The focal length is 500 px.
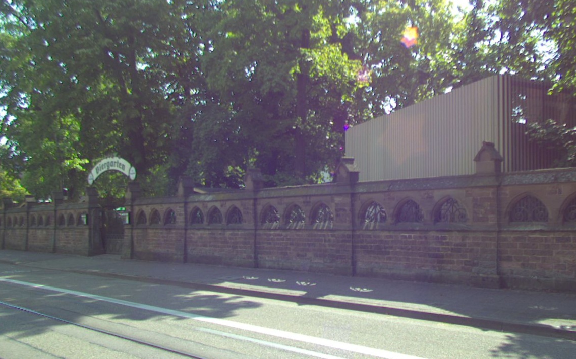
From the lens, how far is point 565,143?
11.2 metres

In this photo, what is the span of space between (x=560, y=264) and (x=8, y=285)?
12.8 m

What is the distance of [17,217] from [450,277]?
2512cm

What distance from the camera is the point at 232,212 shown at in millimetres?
15438

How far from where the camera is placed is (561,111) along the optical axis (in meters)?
11.9

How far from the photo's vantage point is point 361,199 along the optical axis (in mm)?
11831

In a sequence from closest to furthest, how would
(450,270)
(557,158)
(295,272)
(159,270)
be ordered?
(450,270) → (557,158) → (295,272) → (159,270)

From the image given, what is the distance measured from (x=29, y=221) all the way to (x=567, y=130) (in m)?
25.3

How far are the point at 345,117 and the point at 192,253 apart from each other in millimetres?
17942

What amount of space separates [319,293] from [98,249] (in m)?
14.9

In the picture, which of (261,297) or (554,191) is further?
(261,297)

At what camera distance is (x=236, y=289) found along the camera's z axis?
11.0 meters

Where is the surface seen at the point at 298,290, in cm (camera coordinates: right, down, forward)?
(24, 228, 1045)

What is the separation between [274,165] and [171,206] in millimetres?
15448

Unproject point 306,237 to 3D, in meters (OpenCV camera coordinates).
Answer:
(0.50, 1.48, 13.04)

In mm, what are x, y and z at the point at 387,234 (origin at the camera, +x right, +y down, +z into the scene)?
(2270, 1226, 11286)

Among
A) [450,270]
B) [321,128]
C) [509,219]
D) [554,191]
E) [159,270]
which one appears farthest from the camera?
[321,128]

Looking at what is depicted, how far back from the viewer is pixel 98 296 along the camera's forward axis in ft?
34.6

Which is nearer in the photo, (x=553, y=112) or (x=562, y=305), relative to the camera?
(x=562, y=305)

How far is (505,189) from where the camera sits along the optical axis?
9522 mm

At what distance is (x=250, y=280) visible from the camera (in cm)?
1236

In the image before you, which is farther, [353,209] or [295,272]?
[295,272]

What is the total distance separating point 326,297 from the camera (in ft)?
30.9
